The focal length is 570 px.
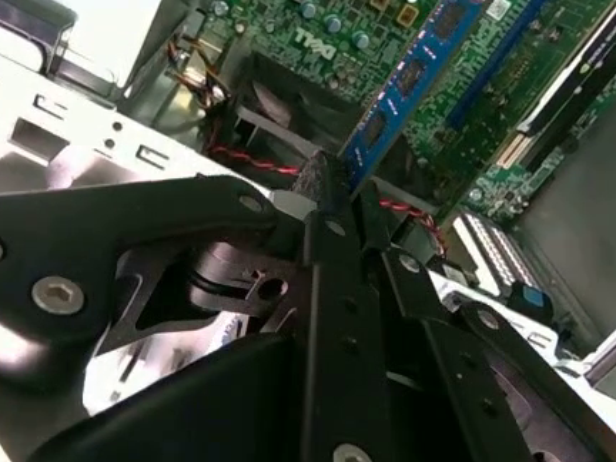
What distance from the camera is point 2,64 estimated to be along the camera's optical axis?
18.3 centimetres

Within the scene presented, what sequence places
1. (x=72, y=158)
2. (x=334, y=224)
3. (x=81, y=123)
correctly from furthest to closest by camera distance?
(x=72, y=158) > (x=81, y=123) > (x=334, y=224)

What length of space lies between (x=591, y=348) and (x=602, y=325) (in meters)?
0.03

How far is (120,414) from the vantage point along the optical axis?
0.07m

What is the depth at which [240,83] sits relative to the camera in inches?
9.81

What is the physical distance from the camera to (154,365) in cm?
46.0

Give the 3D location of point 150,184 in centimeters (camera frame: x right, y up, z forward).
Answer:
(-2.9, 0.9, 10.4)

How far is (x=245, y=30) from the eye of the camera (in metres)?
0.33

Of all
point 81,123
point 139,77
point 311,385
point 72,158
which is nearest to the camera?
point 311,385

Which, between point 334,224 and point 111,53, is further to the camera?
point 111,53

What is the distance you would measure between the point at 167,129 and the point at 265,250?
0.487ft

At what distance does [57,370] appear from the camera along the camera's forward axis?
70mm

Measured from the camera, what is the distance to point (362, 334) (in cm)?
9.2

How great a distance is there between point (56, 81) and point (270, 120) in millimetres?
75

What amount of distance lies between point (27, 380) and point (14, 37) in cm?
15.0

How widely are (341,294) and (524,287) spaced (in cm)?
20.1

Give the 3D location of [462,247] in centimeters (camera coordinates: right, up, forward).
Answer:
(8.3, -0.9, 30.7)

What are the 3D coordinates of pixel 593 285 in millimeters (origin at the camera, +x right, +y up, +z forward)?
(156, -30, 310)

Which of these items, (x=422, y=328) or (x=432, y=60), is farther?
(x=432, y=60)

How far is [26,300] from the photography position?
0.230 feet

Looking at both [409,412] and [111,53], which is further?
[111,53]

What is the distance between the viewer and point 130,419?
0.07m

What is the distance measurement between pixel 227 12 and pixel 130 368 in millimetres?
276
